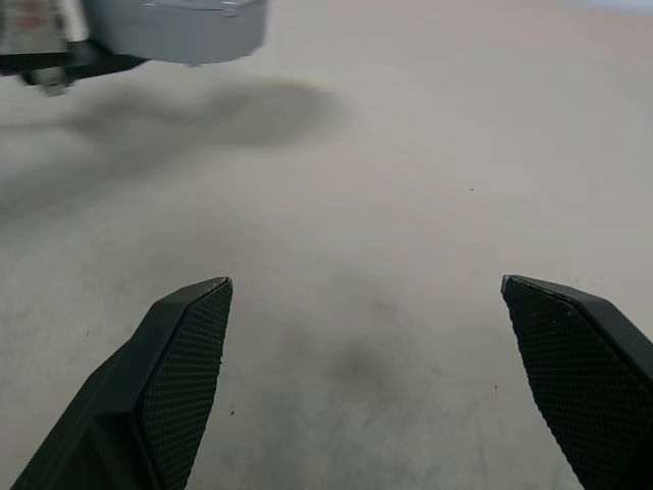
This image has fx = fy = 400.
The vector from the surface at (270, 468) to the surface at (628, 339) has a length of 102mm.
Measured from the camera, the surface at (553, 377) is 82mm away.
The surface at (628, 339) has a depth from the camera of 67mm.
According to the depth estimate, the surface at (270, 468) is 122mm from the camera.
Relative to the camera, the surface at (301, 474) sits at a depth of 123mm.
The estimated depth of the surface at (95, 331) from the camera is 159mm.
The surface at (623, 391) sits 63mm from the camera.
